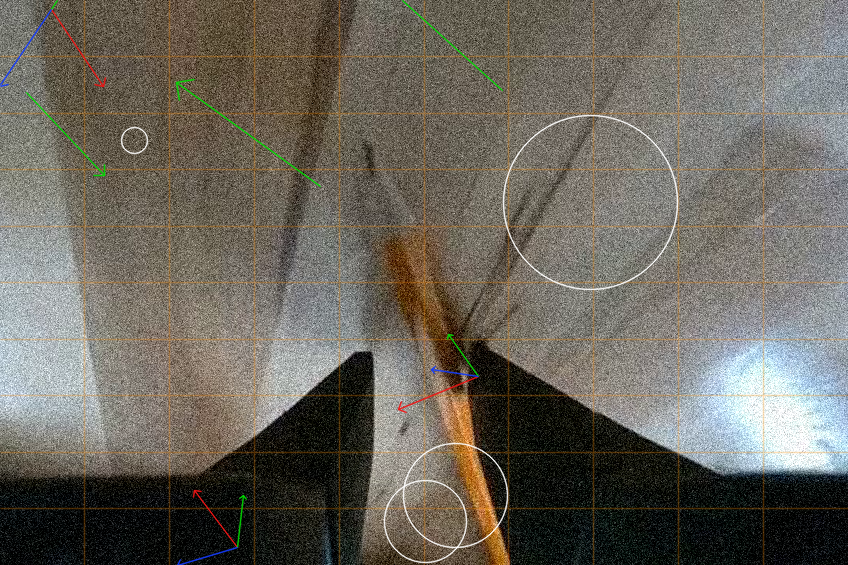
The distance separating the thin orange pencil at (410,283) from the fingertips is 1.0 inches.
